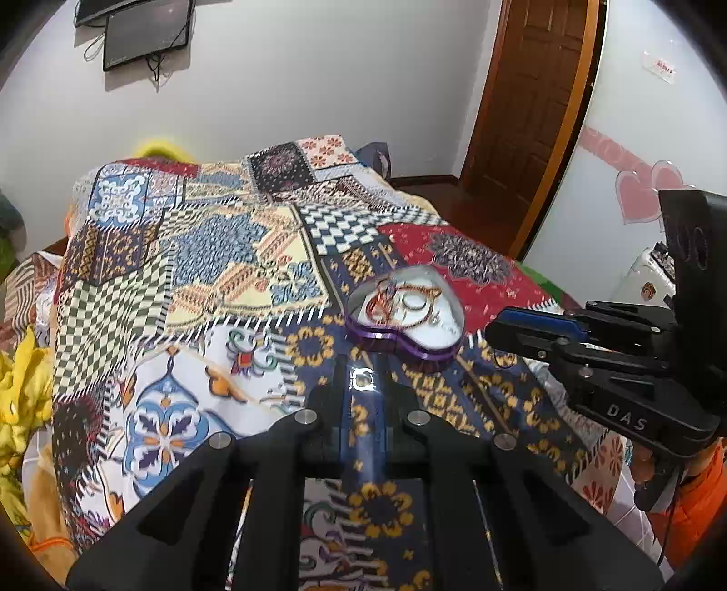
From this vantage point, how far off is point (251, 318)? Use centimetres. About 24.0 cm
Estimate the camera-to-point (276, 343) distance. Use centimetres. About 22.9 cm
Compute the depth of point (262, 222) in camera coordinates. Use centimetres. About 32.7 cm
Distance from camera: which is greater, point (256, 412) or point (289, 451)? Point (256, 412)
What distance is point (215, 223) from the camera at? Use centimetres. About 31.9 cm
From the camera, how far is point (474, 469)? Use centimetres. About 6.0 cm
